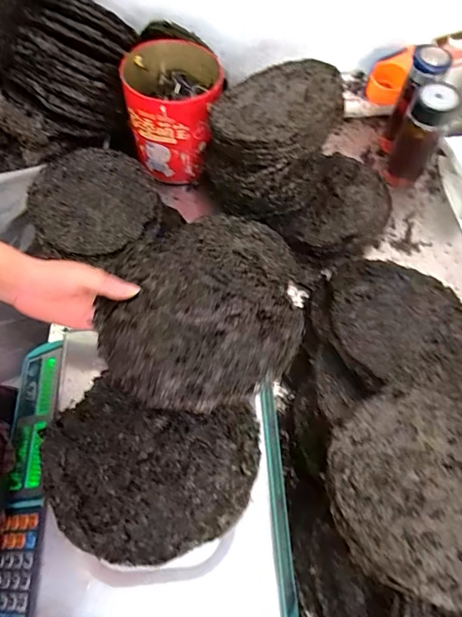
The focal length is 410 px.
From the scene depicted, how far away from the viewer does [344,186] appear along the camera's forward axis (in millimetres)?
741

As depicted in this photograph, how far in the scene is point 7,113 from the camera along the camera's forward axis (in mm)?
652

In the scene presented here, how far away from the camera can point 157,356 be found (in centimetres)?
36.7

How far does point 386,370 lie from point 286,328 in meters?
0.176

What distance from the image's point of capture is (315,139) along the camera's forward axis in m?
0.592

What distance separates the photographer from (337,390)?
51.2 cm

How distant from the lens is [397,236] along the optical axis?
30.77 inches

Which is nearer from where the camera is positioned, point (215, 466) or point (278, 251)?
point (215, 466)

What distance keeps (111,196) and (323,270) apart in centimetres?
38.7

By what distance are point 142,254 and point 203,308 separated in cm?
9.3

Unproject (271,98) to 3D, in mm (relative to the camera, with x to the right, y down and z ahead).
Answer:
(61, -320, 630)

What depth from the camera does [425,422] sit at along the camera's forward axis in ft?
1.401

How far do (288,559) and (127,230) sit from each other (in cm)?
50.1

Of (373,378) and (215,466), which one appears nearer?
(215,466)

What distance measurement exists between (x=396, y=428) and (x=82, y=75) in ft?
2.265

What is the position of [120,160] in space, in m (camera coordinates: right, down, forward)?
(-0.186, -0.249, 0.697)

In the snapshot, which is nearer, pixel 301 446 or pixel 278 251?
pixel 301 446

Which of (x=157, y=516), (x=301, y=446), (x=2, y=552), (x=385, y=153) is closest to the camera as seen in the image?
(x=157, y=516)

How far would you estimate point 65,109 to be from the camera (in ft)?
2.246

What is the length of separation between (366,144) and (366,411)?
2.144 ft

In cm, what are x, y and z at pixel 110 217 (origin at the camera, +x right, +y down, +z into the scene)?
(-19.4, -14.6, 66.4)

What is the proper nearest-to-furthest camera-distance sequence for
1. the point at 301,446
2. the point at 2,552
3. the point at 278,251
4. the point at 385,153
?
the point at 2,552 < the point at 301,446 < the point at 278,251 < the point at 385,153

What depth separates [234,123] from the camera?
0.622 meters
